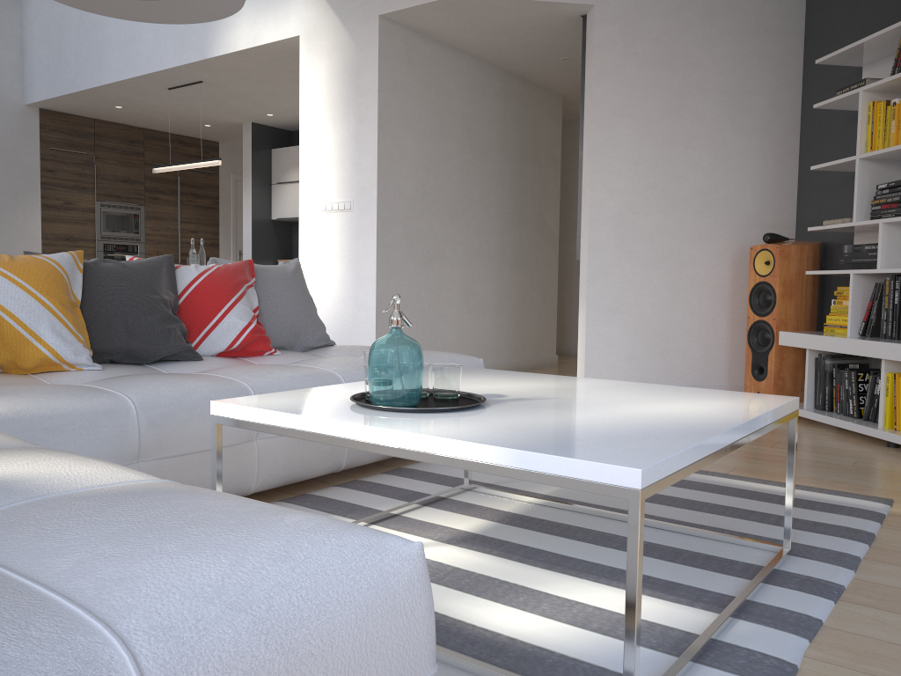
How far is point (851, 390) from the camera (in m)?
4.204
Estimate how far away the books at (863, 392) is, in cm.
412.5
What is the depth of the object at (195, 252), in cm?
683.8
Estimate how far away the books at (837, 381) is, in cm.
431.9
